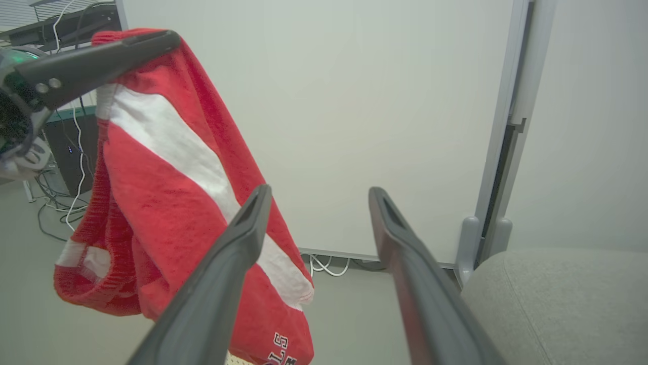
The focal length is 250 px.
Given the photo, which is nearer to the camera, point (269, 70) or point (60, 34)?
point (269, 70)

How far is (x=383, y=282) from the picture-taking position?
77.6 centimetres

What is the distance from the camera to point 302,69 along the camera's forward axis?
0.62 meters

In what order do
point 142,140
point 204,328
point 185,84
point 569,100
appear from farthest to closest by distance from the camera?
point 569,100
point 185,84
point 142,140
point 204,328

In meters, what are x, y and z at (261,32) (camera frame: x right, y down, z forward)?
(-0.153, -0.365, 0.605)

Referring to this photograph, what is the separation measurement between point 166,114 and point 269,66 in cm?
55.4

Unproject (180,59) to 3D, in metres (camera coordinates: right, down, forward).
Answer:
(-0.090, -0.076, 0.153)

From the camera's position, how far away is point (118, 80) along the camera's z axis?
136mm

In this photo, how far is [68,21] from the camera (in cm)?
72.8

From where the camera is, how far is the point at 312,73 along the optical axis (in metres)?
0.61

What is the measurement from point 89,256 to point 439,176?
67.0 cm

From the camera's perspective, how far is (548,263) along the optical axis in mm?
341

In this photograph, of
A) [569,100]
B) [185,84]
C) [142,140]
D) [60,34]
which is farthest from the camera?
[60,34]

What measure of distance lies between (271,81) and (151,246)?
595 mm

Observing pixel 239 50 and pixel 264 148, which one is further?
pixel 264 148

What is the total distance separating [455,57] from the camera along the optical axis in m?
0.53

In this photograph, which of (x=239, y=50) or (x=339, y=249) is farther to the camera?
(x=339, y=249)

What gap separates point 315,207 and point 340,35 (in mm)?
465

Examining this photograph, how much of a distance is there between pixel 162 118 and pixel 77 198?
179.1 cm

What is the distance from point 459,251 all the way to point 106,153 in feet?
2.63

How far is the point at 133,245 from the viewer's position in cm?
14.8

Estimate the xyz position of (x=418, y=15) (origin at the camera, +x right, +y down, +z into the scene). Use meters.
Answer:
(0.205, -0.352, 0.520)

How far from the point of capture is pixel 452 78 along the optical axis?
0.55 metres
